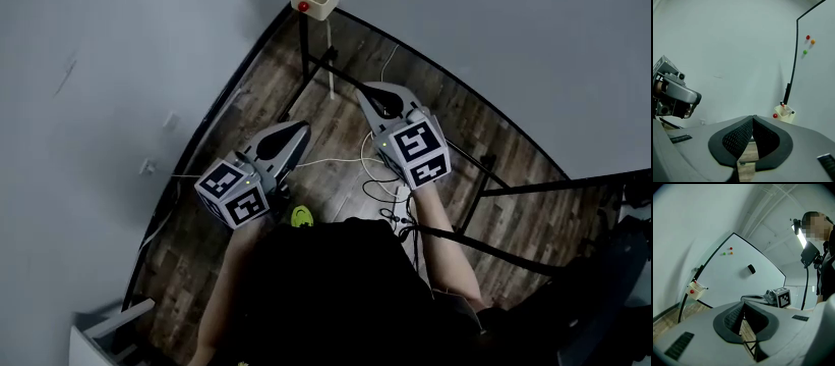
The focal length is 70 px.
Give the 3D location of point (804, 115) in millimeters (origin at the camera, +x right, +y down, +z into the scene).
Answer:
(323, 150, 297)

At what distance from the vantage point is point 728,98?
2.906 feet

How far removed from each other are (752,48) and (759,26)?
35.9 cm

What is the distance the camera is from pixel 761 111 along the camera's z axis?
0.96m

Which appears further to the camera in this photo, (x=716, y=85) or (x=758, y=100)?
(x=758, y=100)

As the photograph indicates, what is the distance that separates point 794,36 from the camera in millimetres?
707

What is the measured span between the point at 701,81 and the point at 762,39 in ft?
3.03

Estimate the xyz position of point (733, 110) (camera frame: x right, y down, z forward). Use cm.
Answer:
(-13.9, 25.4, 93.0)

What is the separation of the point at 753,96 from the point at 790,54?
82.4 cm

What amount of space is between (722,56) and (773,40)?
0.71 meters

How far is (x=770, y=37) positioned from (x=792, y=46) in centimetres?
38.5

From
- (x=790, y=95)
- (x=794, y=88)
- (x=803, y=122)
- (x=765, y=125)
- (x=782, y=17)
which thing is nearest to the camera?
(x=765, y=125)

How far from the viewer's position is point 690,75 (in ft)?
2.56

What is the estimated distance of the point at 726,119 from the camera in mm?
958

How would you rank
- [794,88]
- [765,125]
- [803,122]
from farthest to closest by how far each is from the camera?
[794,88]
[803,122]
[765,125]

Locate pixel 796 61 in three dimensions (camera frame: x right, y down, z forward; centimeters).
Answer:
(36.6, -20.0, 37.1)

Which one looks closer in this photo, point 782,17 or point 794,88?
point 794,88

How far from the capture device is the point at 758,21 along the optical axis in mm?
649

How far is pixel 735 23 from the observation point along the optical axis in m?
0.65

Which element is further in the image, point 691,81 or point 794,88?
point 691,81

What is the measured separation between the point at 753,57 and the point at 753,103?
0.59 metres

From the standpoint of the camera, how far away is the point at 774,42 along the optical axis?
73.6 cm

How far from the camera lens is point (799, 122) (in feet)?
1.06
